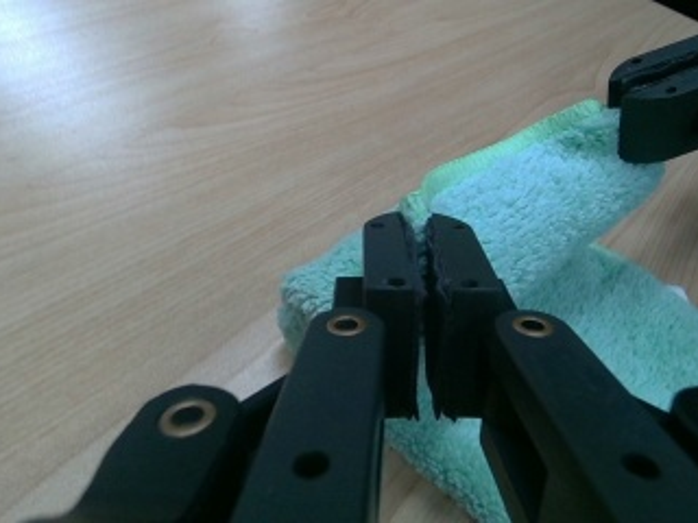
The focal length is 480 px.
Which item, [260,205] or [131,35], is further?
[131,35]

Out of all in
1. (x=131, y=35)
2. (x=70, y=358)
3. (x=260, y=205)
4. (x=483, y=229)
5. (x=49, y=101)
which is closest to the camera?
(x=483, y=229)

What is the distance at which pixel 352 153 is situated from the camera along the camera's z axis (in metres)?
0.224

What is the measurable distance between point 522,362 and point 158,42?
0.886 ft

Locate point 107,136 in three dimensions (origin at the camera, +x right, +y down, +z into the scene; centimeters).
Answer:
(-10.5, -5.5, 21.3)

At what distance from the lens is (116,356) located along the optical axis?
0.503ft

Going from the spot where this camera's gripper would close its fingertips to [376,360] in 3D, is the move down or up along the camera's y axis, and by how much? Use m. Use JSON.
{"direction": "down", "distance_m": 0.018}

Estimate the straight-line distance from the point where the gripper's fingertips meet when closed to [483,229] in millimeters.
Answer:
20

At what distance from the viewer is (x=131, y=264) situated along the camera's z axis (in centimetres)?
17.5

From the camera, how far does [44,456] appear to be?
13.5 centimetres

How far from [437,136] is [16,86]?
0.652 feet

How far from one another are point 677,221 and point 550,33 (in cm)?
17.8

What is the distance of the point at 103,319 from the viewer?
0.528 feet

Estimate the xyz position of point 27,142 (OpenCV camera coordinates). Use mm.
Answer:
(-134, -50, 206)

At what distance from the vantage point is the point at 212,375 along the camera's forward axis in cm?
15.2

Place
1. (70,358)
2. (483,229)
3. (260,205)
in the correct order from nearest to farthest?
(483,229) < (70,358) < (260,205)

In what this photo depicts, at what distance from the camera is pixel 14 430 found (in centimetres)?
13.8

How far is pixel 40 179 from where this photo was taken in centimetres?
19.5

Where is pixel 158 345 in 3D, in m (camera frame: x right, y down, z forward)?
(-0.061, 0.027, 0.157)

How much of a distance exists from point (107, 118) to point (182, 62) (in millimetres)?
56

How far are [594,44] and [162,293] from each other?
1.086ft

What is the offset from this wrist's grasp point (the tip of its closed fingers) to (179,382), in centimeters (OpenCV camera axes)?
(-6.4, 4.2, 4.3)

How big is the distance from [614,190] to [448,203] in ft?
0.210

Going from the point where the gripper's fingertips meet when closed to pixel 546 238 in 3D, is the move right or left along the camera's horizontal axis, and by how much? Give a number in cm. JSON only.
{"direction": "right", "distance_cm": 3.8}

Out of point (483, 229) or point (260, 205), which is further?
point (260, 205)

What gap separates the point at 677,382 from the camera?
0.160 meters

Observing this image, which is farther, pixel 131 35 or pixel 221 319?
pixel 131 35
